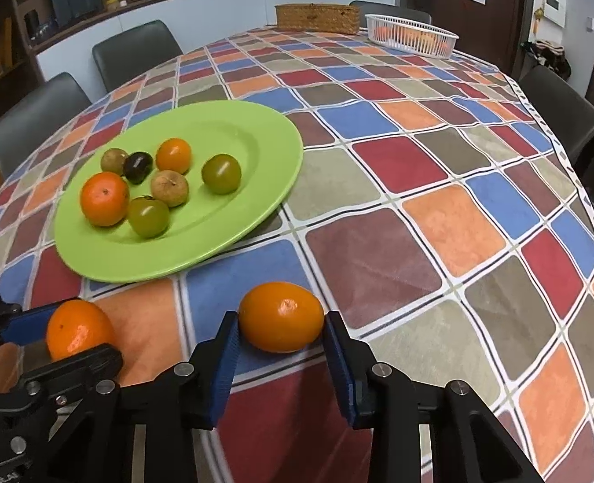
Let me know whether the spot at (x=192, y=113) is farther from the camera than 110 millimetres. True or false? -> true
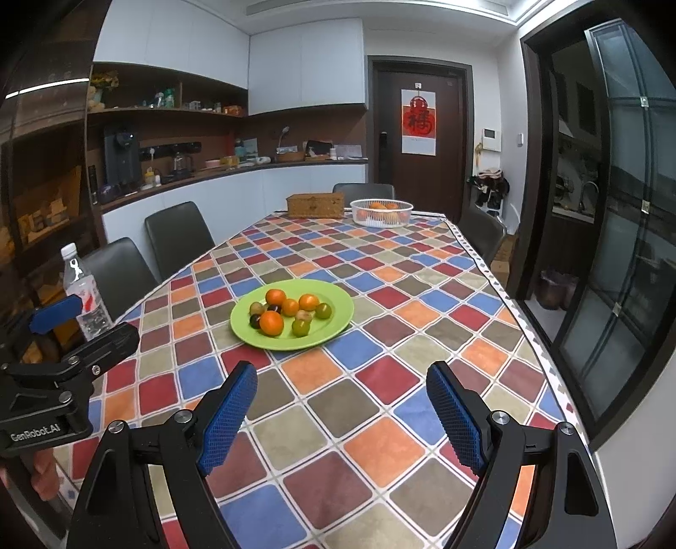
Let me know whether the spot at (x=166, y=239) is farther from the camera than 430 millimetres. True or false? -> true
